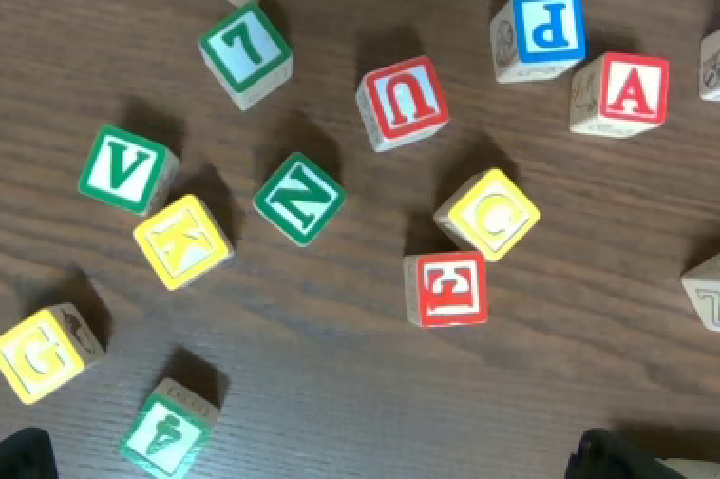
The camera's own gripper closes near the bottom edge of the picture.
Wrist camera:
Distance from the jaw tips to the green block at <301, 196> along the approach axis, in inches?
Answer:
approx. 6.7 in
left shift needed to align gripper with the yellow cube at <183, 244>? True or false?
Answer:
true
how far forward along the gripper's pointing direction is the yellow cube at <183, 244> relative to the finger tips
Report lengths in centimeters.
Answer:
approx. 16.0 cm
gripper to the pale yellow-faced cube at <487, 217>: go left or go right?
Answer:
right
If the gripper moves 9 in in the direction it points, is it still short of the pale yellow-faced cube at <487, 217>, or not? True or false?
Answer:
false
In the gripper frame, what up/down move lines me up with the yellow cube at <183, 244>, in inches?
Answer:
down: 1.5 in
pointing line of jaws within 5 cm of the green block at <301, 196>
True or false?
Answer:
true
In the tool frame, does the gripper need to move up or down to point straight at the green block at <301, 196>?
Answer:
down
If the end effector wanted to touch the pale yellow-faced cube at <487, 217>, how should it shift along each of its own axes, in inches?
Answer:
right: 3.0 in, down: 1.2 in, forward: 6.7 in
